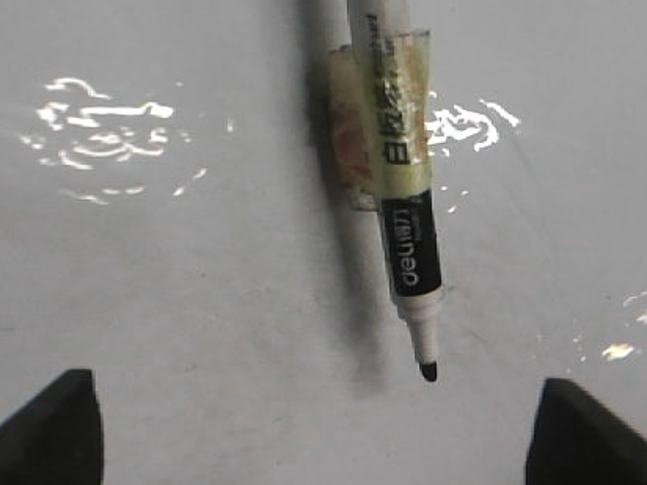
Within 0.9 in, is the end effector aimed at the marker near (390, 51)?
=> nope
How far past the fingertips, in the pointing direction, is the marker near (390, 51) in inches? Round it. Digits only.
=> 4
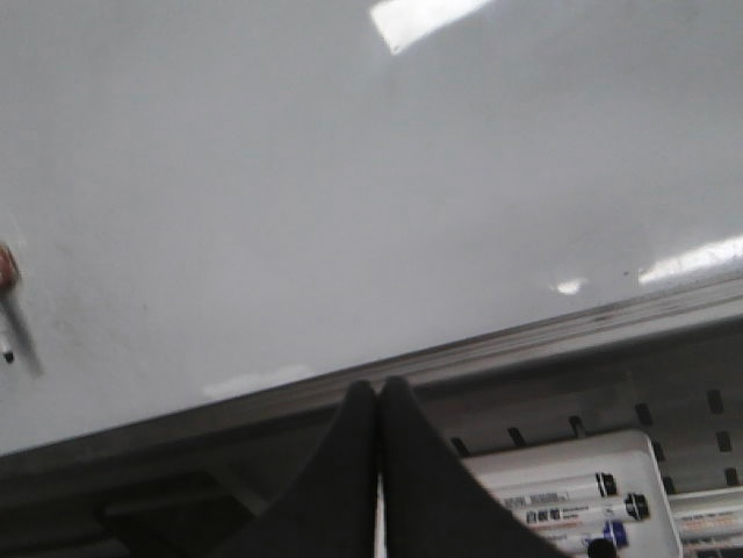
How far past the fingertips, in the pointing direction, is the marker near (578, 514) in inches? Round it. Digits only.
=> 7
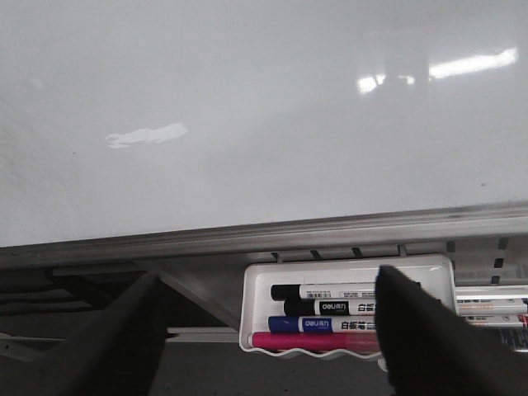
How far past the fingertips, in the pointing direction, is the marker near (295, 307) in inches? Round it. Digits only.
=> 9
